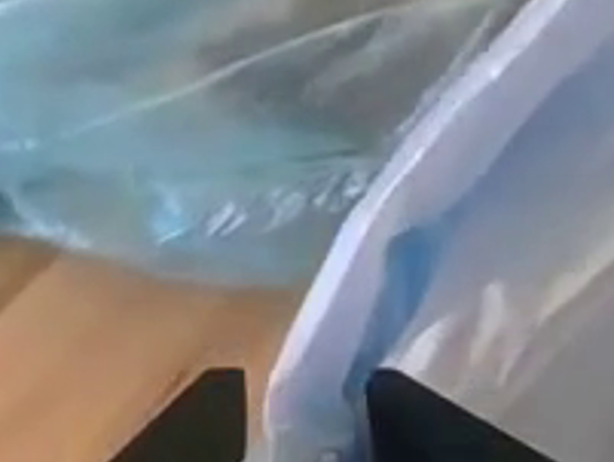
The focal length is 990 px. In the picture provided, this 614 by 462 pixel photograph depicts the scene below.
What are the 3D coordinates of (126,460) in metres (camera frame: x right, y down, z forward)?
(-0.015, 0.019, 0.079)

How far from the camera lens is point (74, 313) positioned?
0.49 m

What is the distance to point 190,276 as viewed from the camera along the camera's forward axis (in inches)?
18.65

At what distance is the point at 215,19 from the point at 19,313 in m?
0.18

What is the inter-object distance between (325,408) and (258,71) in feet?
1.06

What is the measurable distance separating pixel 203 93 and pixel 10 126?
10.0cm

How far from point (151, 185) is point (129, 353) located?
84mm

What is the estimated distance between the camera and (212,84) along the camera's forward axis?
16.69 inches

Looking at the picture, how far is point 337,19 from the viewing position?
43.2 centimetres

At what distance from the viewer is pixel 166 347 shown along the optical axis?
0.47 meters

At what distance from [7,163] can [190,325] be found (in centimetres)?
11.7

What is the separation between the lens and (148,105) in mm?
437

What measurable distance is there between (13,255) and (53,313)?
0.158 feet

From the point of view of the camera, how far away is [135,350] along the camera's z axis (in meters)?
0.47

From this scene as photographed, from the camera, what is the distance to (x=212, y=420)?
0.09 metres

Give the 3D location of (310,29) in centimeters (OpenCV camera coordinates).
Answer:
(0.0, -8.7, 43.2)

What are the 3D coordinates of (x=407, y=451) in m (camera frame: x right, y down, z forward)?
(0.008, 0.018, 0.084)

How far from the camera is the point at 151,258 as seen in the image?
46.6cm
